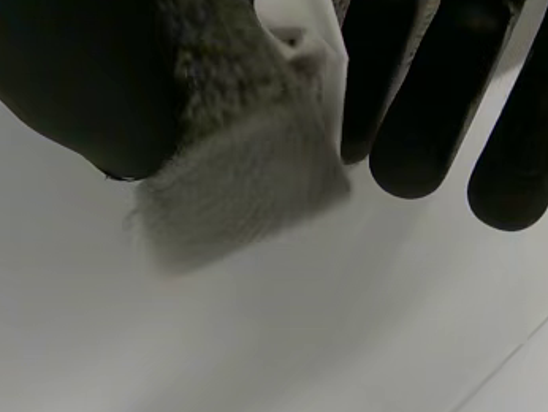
Question: How far is the surface at (460, 219) from me, looking through this camera? Reply in plain English.
Answer: About 21.2 cm from the camera.

Question: Could you figure out which of the surface at (64, 358) and the surface at (437, 247) is farther away? Reply in plain English.
Answer: The surface at (437, 247), it's more distant.

Question: How far back from the lens is the surface at (436, 221)? Reply in plain English.
Answer: Close to 21.0 cm.

Question: Work out how far the surface at (64, 358) is from the surface at (437, 247). Reply in plain English.
Answer: 12.2 cm or so.

Question: Could you tell me how far apart the surface at (460, 219) and the surface at (436, 221) really are? Reply in plain English.
Answer: I'd say 0.9 cm.

Question: Compute the depth of the surface at (113, 297) in camera coordinates. Reply in plain English.
Answer: Approximately 18.5 cm.

Question: please estimate depth for the surface at (251, 408)
Reply in plain English.
Answer: About 19.2 cm.

Question: Checking: how far is the surface at (249, 339) from the surface at (251, 408)? Reply in plain English.
Answer: Somewhere around 2.1 cm.

